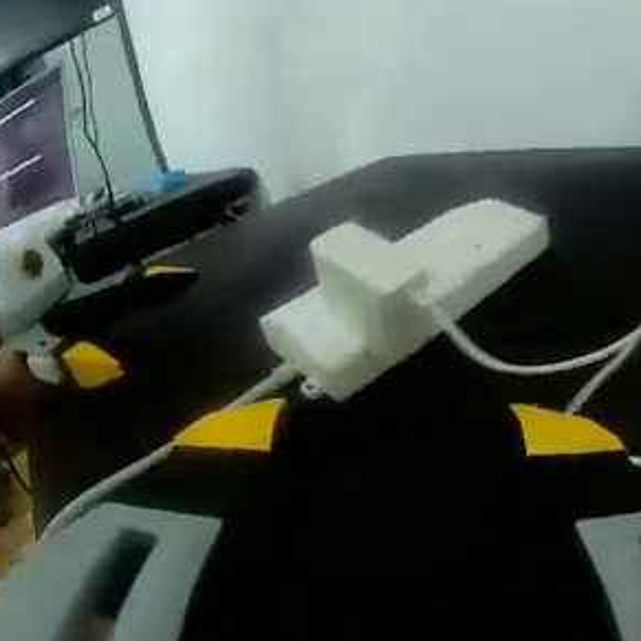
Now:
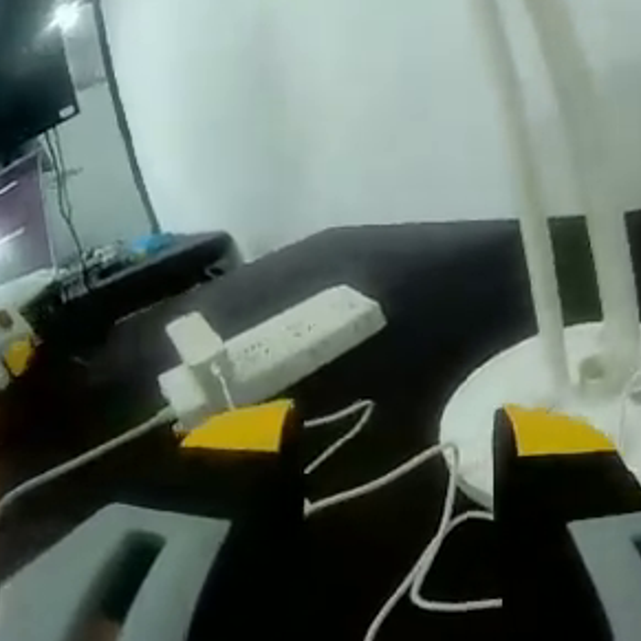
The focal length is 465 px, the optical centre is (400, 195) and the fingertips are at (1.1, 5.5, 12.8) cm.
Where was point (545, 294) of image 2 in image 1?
out of view
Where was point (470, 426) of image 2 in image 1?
out of view
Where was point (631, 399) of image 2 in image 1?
out of view
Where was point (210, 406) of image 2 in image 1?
[377, 349]
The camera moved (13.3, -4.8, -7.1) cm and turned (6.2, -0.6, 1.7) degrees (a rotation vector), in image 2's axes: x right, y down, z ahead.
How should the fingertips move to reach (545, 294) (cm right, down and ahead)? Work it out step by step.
In image 1: out of view, so can't triangulate
Depth by eye: about 20.4 cm
Right of the camera: about 6.7 cm
Down from the camera: about 4.5 cm
Offset = (right, down, depth) - fingertips = (6.7, 4.5, 20.4) - (1.1, 5.5, 12.8) = (5.6, -1.0, 7.6) cm
Between the fingers? no
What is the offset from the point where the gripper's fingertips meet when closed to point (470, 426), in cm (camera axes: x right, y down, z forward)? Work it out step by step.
In image 1: out of view, so can't triangulate
Depth by eye: about 22.3 cm
Right of the camera: about 3.7 cm
Down from the camera: about 12.2 cm
Offset = (right, down, depth) - fingertips = (3.7, 12.2, 22.3) - (1.1, 5.5, 12.8) = (2.6, 6.7, 9.5) cm
Between the fingers? no
